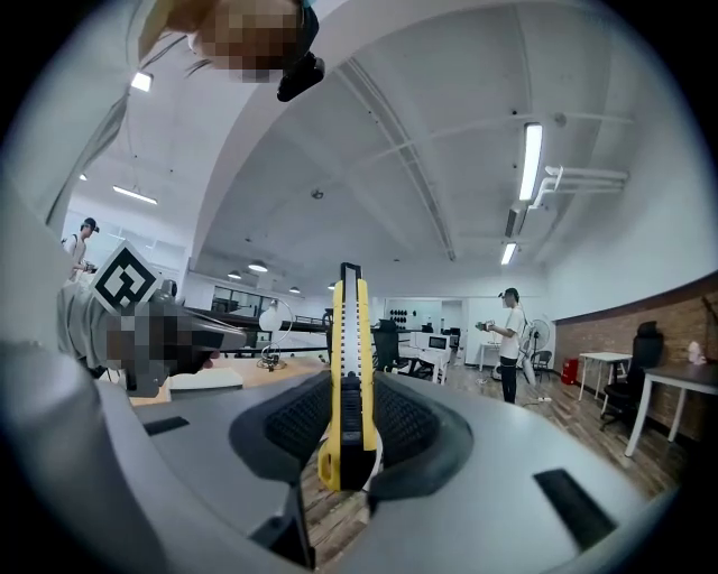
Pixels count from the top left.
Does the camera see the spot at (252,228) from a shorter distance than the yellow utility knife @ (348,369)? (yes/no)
no
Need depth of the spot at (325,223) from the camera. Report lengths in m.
I'd say 4.076 metres.
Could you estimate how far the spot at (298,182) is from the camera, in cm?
About 279.3 centimetres from the camera.
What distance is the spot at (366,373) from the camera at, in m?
0.106 metres, roughly.
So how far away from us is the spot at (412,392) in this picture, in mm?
Roughly 75 millimetres from the viewpoint.
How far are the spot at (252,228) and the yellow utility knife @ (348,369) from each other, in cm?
Looks like 534.6 centimetres.
